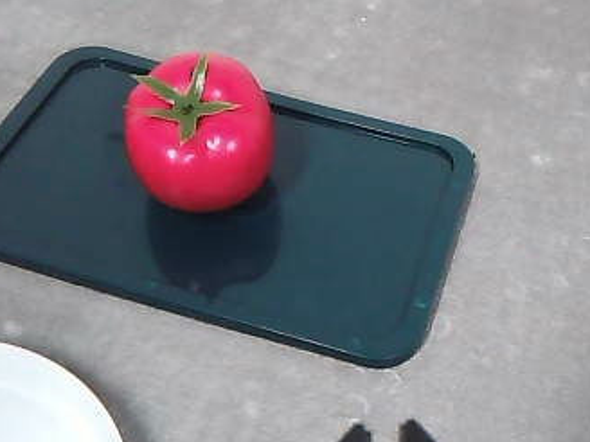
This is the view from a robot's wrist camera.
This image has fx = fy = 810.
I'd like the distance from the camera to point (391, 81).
53.3 centimetres

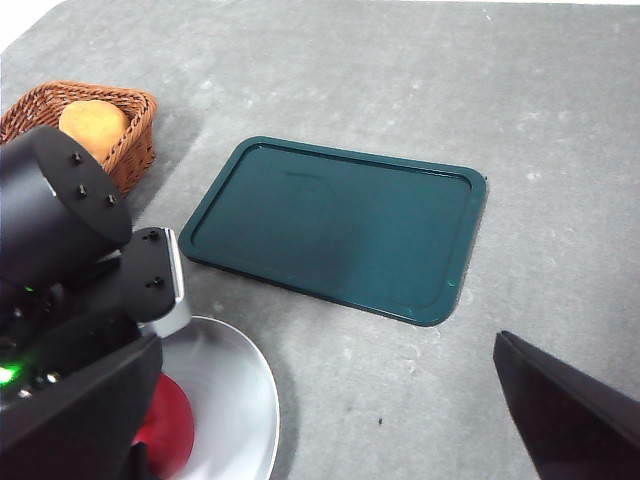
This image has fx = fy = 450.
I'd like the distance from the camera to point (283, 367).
36.0 centimetres

